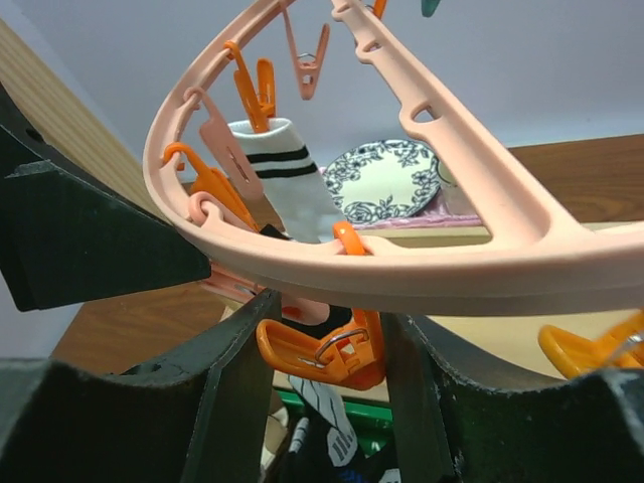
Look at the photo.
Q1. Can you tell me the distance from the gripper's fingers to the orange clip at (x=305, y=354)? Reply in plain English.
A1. Straight-line range from the fingertips to the orange clip at (x=305, y=354): 3.3 centimeters.

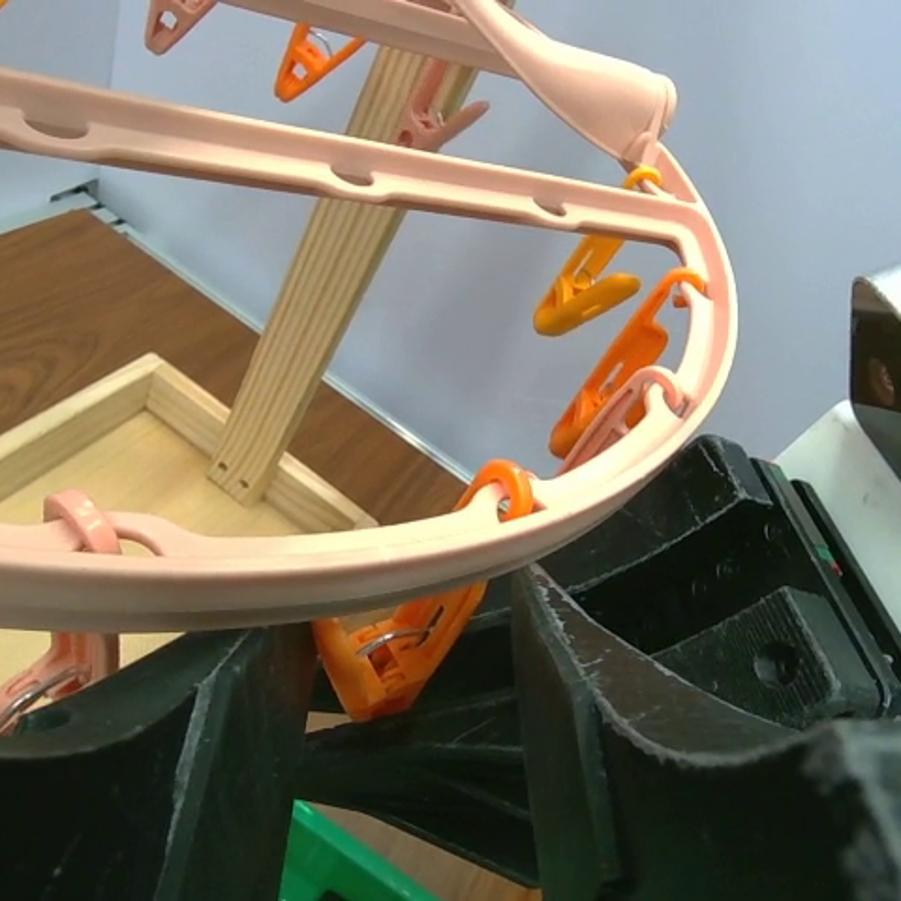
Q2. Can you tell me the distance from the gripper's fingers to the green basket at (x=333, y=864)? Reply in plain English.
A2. Straight-line range from the fingertips to the green basket at (x=333, y=864): 34.7 centimeters.

